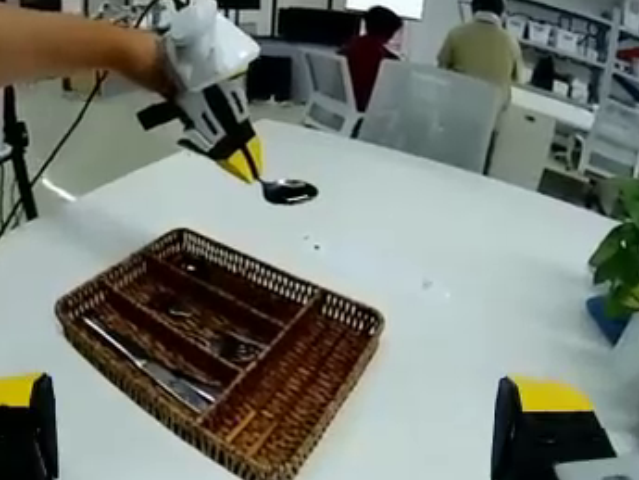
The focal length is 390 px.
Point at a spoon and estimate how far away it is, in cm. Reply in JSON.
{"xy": [289, 191], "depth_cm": 41.3}
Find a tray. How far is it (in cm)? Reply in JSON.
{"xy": [212, 447], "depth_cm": 31.8}
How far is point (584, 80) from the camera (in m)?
3.462
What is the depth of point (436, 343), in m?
0.474
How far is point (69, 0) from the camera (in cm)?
582.2
